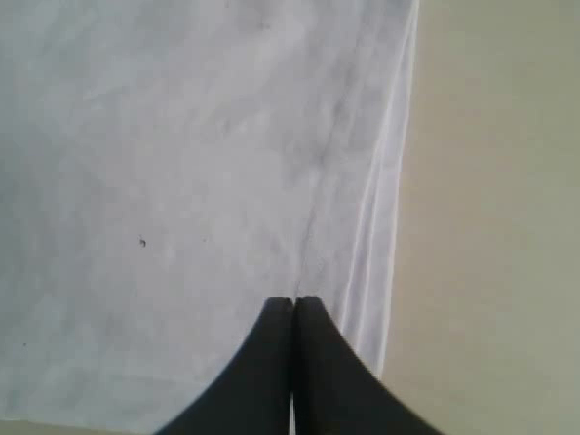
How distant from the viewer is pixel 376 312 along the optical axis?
0.205 meters

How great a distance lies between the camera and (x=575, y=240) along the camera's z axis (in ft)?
0.664

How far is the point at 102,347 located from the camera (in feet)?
0.694

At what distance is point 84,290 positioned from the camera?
0.699 feet

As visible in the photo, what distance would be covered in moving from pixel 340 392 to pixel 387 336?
0.134 metres

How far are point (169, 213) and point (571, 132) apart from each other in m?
0.177

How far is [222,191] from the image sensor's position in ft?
0.695

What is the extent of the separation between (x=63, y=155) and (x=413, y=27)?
0.166 metres

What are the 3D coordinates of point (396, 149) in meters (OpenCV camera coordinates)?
(0.046, -0.030, 0.208)

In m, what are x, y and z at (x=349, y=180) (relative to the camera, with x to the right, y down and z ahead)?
(0.026, -0.016, 0.209)

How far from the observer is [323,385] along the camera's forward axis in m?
0.079

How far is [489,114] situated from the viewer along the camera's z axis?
0.207m

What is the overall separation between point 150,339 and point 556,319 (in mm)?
170

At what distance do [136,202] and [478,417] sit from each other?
0.170 metres

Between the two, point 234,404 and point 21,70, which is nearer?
point 234,404

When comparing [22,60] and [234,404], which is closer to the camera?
[234,404]

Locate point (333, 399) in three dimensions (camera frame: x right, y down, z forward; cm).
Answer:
(0.7, 2.8, 7.5)

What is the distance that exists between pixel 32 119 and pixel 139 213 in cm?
6.5

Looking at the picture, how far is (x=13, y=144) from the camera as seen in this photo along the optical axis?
0.217 metres

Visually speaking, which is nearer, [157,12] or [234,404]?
[234,404]

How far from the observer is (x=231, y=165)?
21.2 cm
